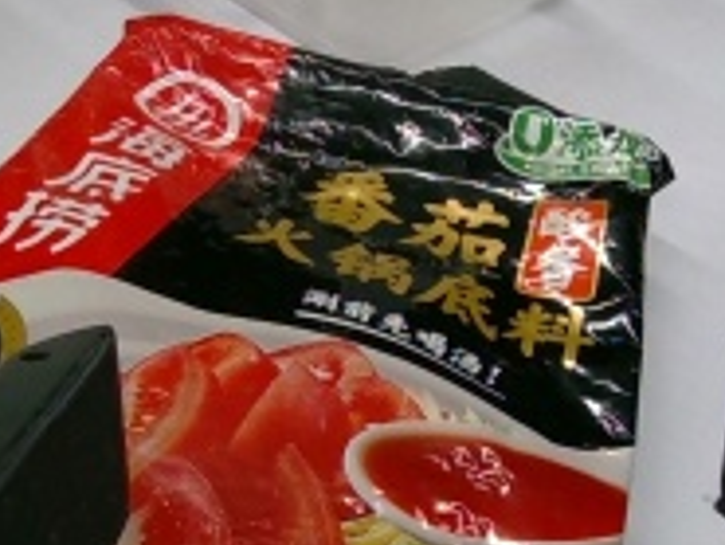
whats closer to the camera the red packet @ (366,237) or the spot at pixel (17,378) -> The spot at pixel (17,378)
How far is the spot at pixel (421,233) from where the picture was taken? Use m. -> 0.196 m
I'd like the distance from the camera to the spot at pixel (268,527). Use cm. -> 12.1 cm
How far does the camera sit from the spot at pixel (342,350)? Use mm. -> 151 mm
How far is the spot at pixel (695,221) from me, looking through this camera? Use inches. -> 10.0 in
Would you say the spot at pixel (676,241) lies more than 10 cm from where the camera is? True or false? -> True
